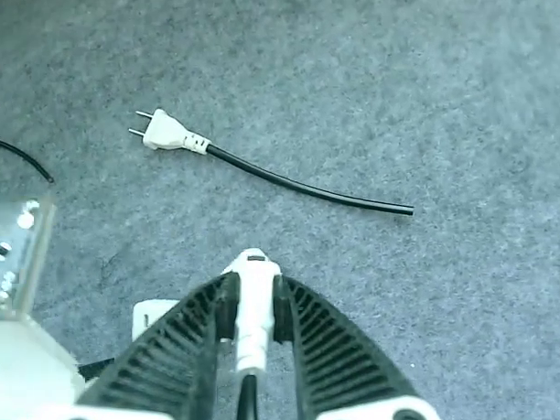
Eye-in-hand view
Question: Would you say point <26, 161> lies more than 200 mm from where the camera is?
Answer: Yes

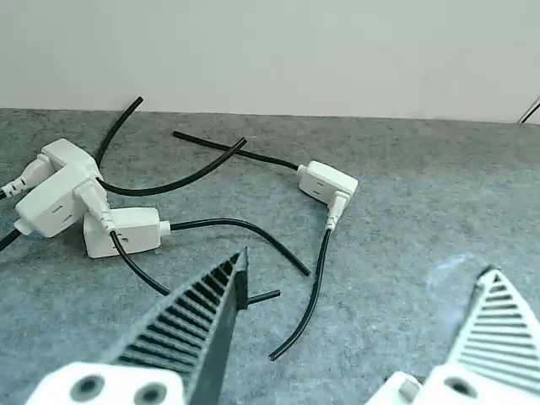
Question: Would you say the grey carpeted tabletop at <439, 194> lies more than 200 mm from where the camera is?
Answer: Yes

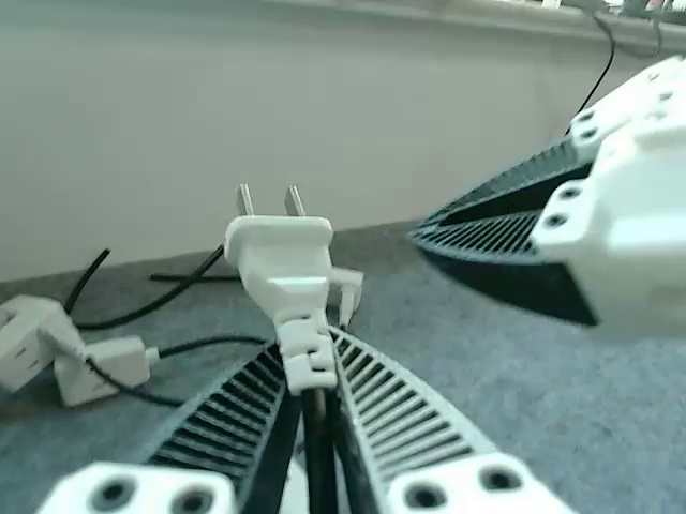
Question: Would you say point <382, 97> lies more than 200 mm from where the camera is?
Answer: Yes

